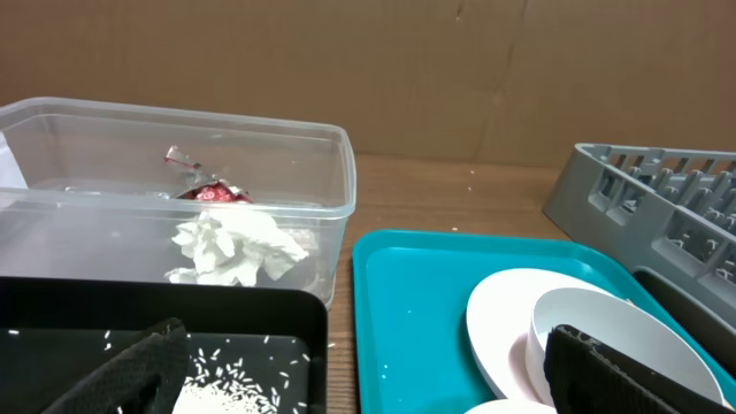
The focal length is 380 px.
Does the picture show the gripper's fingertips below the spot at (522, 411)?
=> no
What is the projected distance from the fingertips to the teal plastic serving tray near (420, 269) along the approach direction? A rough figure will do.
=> 245 millimetres
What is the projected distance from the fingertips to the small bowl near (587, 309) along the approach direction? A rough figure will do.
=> 171 millimetres
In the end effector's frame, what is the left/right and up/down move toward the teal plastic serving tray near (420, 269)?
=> 52 millimetres right, 152 millimetres down
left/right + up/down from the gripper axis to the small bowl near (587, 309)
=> 182 millimetres right, 141 millimetres down
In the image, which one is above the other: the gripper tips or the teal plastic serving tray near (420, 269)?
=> the teal plastic serving tray near (420, 269)
